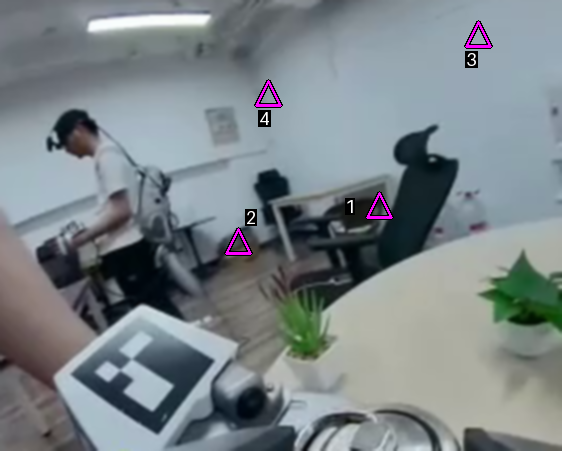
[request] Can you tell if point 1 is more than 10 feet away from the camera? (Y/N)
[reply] N
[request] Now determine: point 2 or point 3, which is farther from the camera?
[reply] point 2
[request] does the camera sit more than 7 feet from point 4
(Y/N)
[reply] Y
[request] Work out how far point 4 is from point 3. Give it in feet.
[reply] 10.2
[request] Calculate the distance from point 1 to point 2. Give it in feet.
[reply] 8.6
